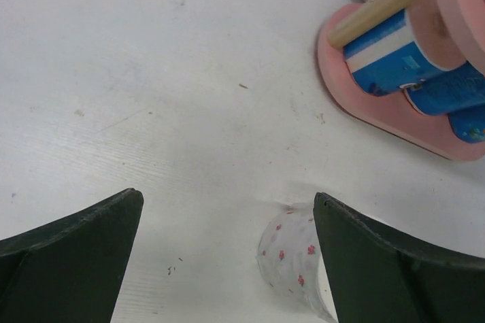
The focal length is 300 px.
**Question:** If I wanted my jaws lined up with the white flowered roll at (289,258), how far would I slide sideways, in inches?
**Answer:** 2.3 inches to the right.

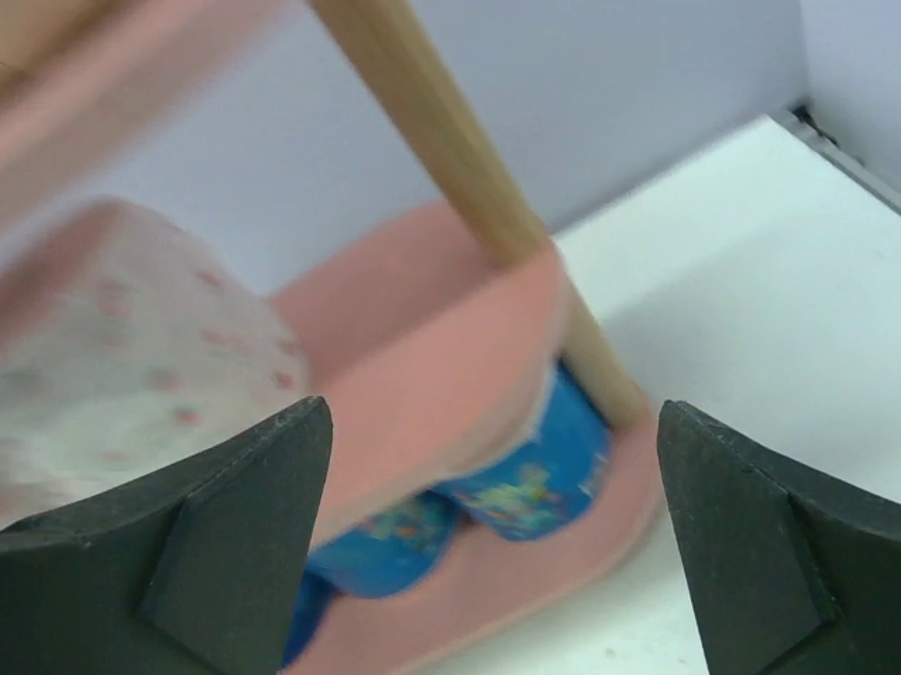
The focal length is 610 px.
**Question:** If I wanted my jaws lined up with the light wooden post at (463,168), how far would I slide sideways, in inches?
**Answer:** 0.6 inches to the left.

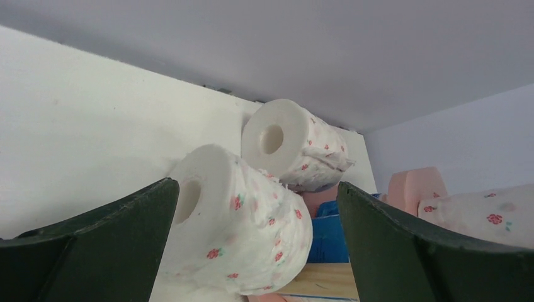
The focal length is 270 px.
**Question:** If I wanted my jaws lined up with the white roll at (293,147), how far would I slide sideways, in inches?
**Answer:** 1.5 inches to the right.

